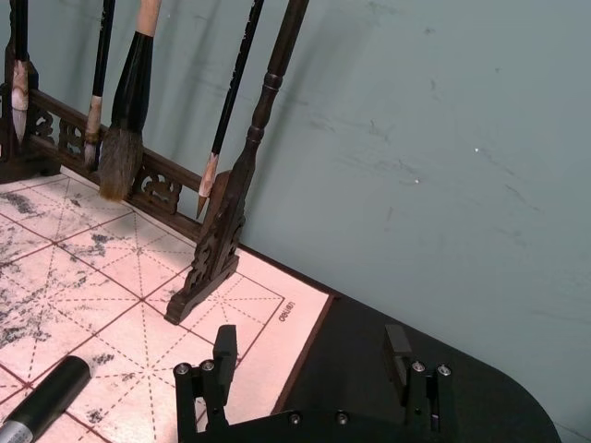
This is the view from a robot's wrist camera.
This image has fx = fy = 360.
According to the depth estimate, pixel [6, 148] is 363 millimetres from the camera.
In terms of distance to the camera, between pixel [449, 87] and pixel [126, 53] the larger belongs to pixel [126, 53].
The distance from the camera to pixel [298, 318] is 354 millimetres.
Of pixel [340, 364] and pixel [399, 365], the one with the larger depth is pixel [340, 364].
